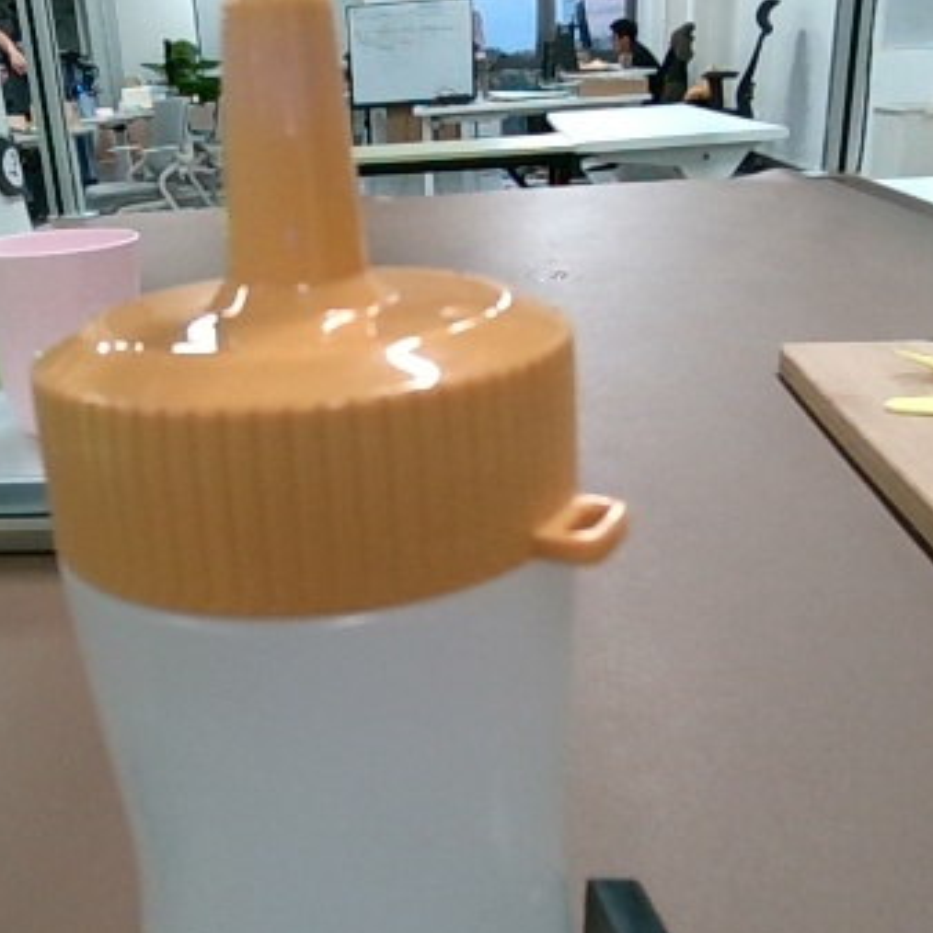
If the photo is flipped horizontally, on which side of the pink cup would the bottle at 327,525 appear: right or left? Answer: left
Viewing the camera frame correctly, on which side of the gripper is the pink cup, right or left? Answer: left
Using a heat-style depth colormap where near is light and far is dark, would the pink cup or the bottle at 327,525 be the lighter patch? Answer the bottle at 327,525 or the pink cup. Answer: the bottle
